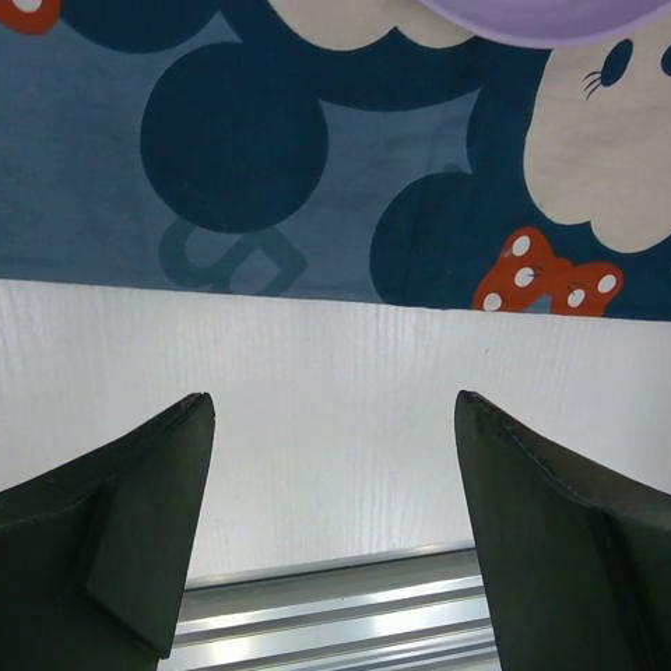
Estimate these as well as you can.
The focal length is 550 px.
Give the horizontal offset in the image from the fingertips to the round lilac plastic plate at (547,24).
A: left: 8.1 centimetres
B: right: 8.1 centimetres
Answer:
B: right: 8.1 centimetres
Find the distance between the round lilac plastic plate at (547,24) and the camera.
A: 10.7 centimetres
B: 20.6 centimetres
Answer:
B: 20.6 centimetres
